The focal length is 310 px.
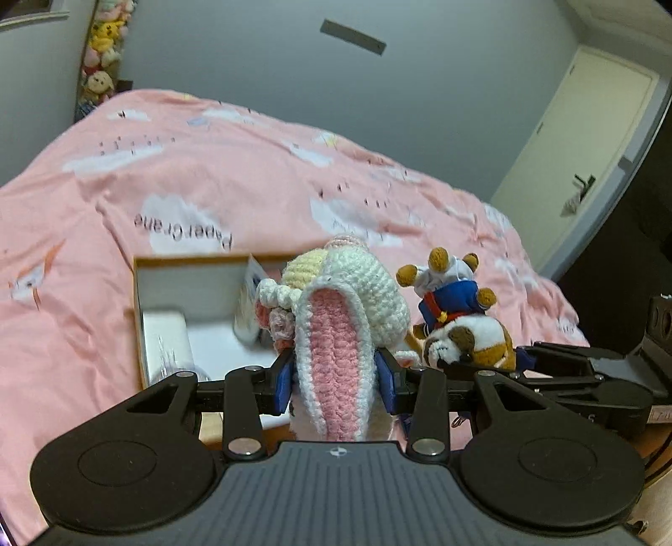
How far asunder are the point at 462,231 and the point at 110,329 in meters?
0.955

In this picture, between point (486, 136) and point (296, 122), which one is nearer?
point (296, 122)

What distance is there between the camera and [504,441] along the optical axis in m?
0.056

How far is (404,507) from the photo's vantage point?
45mm

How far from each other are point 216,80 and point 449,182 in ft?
6.189

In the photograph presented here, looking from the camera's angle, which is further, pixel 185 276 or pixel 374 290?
pixel 185 276

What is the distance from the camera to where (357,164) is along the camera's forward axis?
0.972m

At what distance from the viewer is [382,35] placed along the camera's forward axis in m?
1.504

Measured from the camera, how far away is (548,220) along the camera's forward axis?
194.8 cm

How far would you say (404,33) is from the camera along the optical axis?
4.945 feet

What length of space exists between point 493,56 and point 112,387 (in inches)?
102.53

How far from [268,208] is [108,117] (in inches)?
25.52

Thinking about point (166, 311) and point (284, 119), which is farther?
point (284, 119)

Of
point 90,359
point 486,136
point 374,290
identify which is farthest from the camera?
point 486,136

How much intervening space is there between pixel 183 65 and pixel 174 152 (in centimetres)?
154.5

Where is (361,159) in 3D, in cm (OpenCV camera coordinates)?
(8.7, -45.1, 110.1)

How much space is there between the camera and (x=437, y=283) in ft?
0.760

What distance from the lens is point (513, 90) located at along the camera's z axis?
1824 millimetres

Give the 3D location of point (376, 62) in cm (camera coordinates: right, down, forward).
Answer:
(24.9, -139.3, 163.7)

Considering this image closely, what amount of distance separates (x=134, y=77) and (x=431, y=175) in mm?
2248

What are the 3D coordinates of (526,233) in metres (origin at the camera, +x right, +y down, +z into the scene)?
(1.488, -0.379, 2.145)

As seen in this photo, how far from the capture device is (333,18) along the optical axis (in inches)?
54.88

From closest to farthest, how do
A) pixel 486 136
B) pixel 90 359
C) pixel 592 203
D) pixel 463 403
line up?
pixel 463 403 < pixel 90 359 < pixel 592 203 < pixel 486 136
